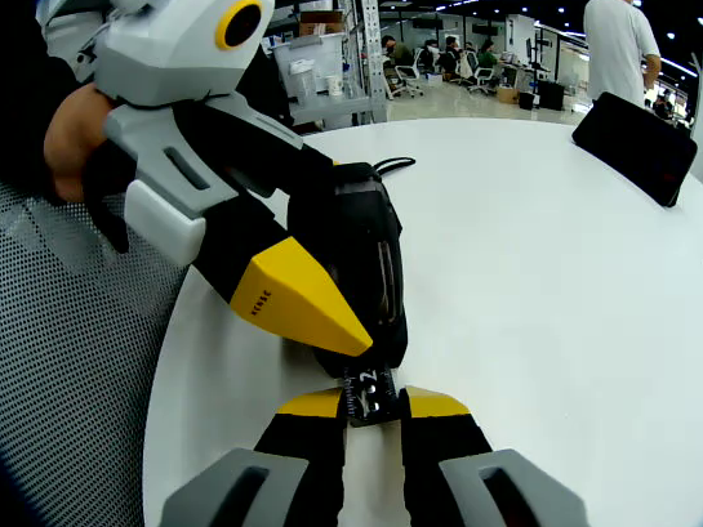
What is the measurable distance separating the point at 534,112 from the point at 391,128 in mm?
4011

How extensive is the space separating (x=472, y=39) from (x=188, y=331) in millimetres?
5942

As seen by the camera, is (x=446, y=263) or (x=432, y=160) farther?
(x=432, y=160)

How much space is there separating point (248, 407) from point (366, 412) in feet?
0.226

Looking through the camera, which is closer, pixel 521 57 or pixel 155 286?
pixel 155 286

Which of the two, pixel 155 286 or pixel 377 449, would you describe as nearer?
pixel 377 449

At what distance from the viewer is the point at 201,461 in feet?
0.336

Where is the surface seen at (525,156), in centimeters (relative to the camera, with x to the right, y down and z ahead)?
(23.5, -14.6, 29.7)

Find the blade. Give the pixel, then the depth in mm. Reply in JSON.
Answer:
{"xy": [368, 396], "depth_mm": 108}

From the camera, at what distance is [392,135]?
380mm

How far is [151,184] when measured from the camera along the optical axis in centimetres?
6.6

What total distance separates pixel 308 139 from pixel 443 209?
0.295m

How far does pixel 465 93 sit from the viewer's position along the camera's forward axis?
3515mm

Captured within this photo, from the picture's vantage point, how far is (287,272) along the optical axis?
0.084 metres

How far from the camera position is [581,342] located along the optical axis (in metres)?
0.118

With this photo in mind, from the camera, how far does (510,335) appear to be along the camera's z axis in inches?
5.32

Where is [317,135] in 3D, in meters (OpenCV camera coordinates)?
(-0.058, -0.216, 0.426)

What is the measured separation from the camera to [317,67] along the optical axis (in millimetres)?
893
